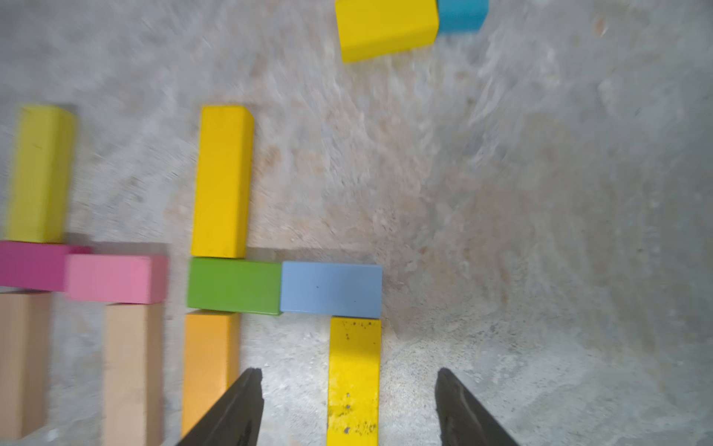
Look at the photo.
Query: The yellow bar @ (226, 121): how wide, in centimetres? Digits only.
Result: 3.3
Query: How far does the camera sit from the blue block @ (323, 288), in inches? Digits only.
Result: 5.9
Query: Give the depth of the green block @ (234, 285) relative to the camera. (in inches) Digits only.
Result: 6.2
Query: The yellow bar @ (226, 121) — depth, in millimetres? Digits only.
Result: 162
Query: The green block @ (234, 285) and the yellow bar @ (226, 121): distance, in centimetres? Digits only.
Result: 9.8
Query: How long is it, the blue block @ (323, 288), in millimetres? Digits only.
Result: 61
